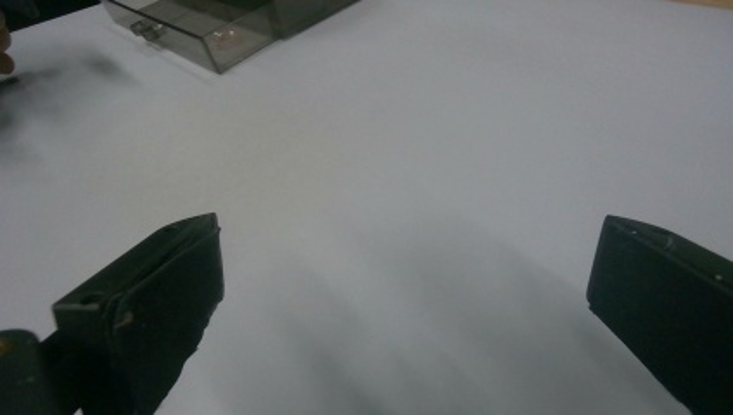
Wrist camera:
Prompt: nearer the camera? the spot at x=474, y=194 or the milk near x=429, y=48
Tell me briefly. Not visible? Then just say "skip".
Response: skip

Prompt: please estimate depth for the box near x=225, y=26
Tell me briefly. Not visible? Then just say "skip".
Response: The camera is 29.7 cm from the box near x=225, y=26.

